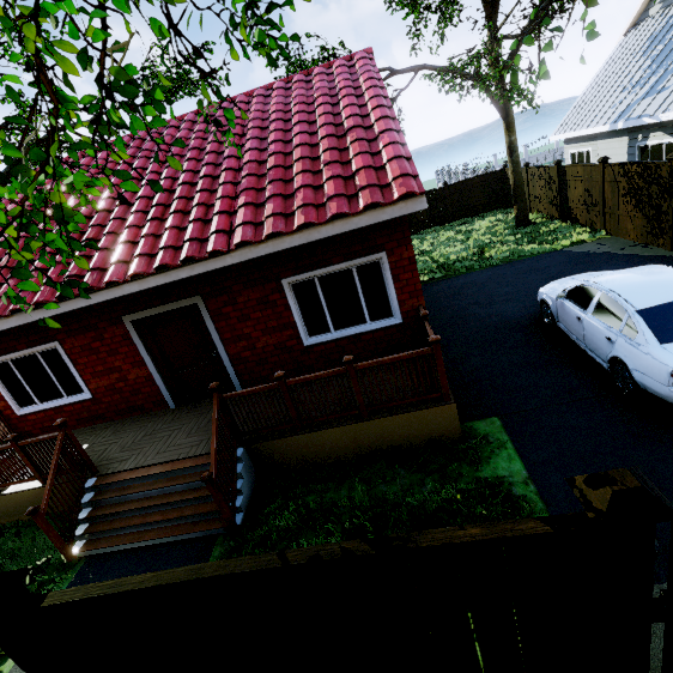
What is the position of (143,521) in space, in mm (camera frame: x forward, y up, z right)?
(6136, -2958, -3071)

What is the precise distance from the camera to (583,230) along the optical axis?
45.7ft

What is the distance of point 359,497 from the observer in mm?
5621

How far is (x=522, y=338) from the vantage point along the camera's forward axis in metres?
8.39

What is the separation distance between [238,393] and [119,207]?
5288 millimetres

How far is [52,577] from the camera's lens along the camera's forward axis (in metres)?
6.00

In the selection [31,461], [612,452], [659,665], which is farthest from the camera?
[31,461]

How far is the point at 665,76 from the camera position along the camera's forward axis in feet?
40.4

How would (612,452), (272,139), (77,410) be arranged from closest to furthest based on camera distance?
1. (612,452)
2. (272,139)
3. (77,410)

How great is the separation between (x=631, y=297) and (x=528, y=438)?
106 inches

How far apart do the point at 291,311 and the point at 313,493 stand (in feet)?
11.1

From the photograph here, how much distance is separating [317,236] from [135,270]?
3230mm

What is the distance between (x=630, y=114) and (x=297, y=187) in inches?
524

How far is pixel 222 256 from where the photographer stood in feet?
21.6

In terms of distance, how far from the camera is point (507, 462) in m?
5.39

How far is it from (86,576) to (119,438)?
2728 millimetres

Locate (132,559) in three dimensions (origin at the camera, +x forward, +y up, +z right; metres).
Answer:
(5.83, -3.40, -3.09)

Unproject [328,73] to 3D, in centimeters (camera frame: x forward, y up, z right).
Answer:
(969, 653, -17)

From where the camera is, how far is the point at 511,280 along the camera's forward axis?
1180 cm

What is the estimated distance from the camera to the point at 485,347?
8487 millimetres

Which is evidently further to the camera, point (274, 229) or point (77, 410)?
point (77, 410)

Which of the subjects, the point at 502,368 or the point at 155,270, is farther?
the point at 502,368

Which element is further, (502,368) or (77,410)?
(77,410)
